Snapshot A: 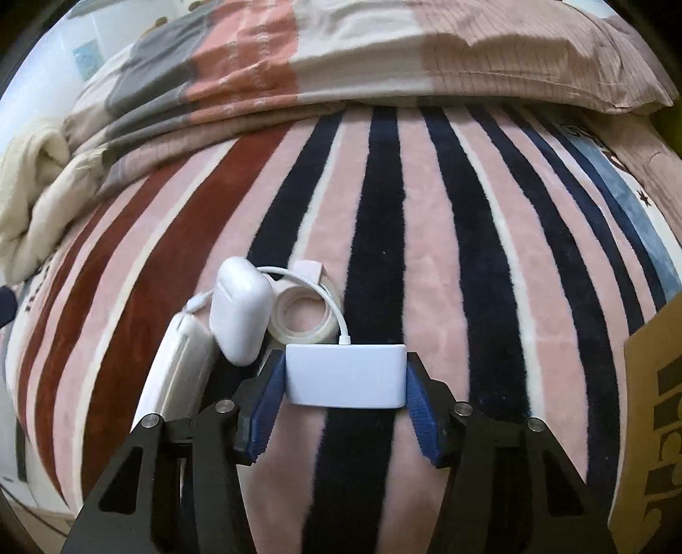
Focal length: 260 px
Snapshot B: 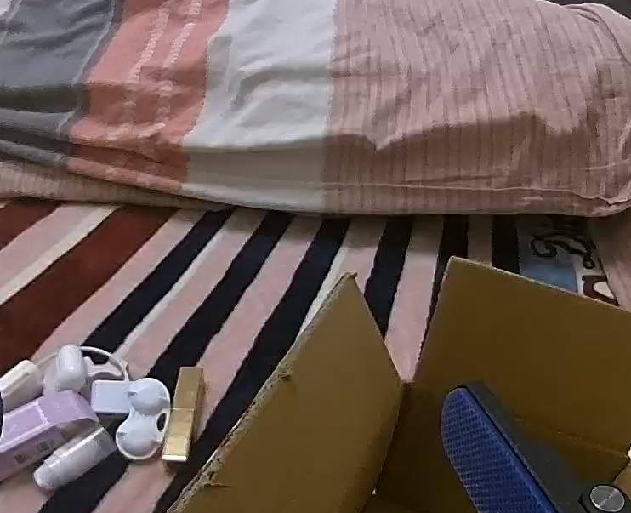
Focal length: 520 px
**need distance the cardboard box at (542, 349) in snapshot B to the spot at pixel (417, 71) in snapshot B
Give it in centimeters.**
40.1

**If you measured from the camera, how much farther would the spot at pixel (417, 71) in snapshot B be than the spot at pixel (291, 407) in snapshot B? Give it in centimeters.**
36.7

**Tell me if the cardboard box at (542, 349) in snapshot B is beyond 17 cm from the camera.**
yes

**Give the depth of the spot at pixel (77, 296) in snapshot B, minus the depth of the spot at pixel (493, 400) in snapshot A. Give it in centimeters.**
37.1

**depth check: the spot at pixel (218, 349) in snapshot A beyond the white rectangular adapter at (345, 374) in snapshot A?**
yes

